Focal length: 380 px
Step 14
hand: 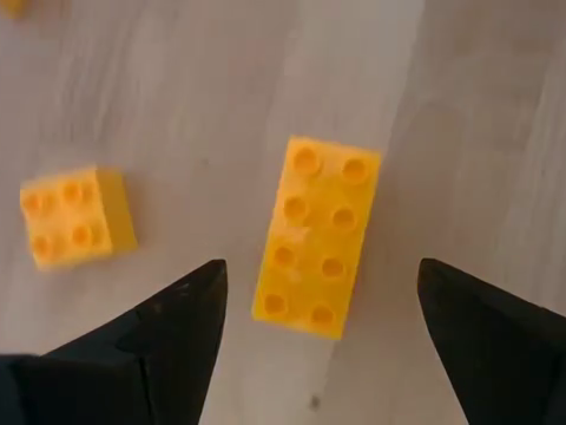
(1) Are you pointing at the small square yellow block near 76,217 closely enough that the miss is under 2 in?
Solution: no
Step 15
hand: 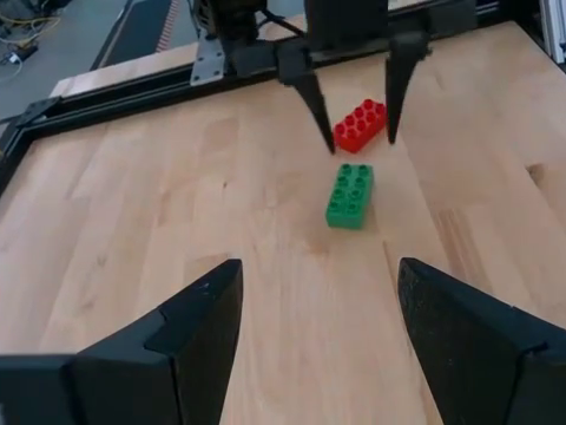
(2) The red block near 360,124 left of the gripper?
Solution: no
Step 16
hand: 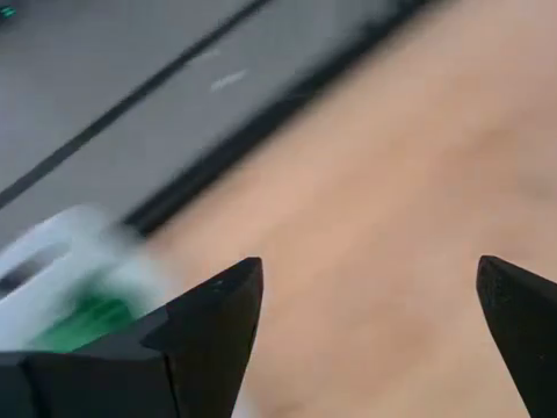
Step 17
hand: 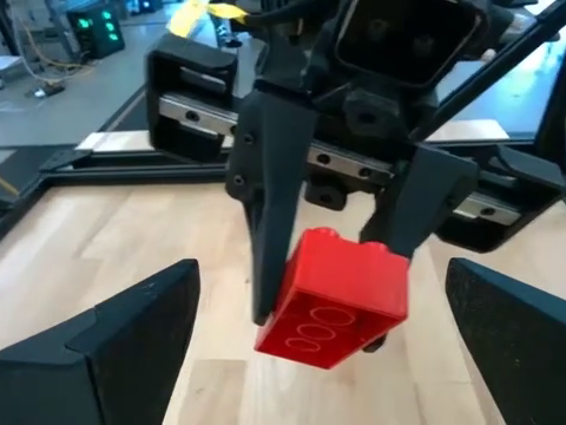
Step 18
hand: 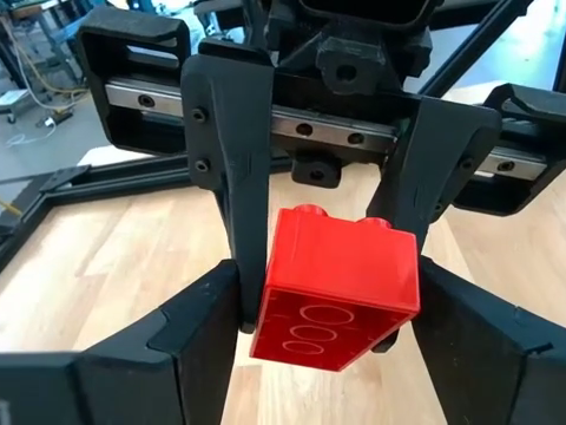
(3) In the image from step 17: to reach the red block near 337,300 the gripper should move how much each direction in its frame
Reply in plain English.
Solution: 0.1 in right, 0.0 in down and 0.3 in back to get there.
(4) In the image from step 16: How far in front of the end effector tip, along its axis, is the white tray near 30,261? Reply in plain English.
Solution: Something like 5.4 in.
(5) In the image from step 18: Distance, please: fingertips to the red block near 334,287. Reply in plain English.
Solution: About 0.9 in.
